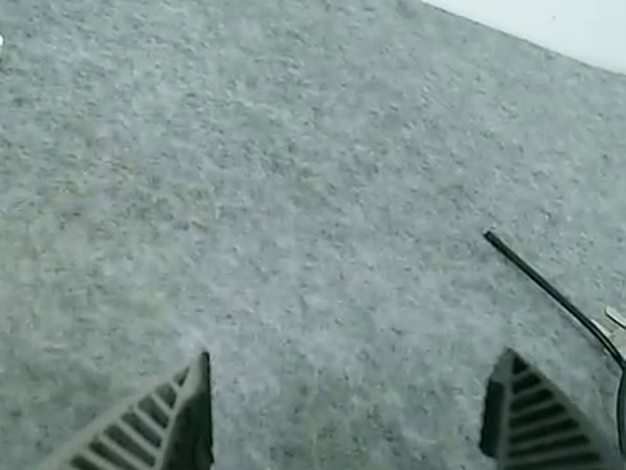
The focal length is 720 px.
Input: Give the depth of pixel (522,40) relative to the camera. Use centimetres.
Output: I'd estimate 61.5 centimetres.
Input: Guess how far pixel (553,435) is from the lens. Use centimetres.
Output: The camera is 9.7 centimetres from pixel (553,435).
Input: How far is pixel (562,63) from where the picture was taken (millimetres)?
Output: 630 millimetres, roughly.
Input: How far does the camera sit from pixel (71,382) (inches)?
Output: I'd estimate 8.2 inches.
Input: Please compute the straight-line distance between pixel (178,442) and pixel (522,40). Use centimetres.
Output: roughly 58.6 centimetres
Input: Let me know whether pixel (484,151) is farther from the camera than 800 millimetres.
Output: No
